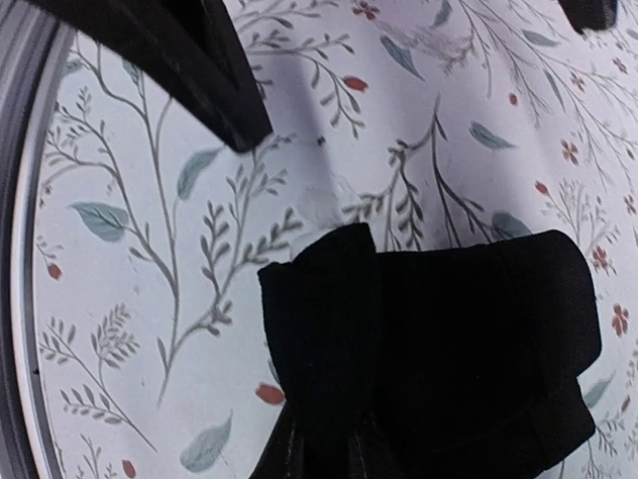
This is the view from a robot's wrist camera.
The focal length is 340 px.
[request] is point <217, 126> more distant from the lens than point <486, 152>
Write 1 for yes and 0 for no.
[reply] 0
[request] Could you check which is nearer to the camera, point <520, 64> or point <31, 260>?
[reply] point <31, 260>
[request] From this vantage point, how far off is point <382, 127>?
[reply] roughly 13.8 cm
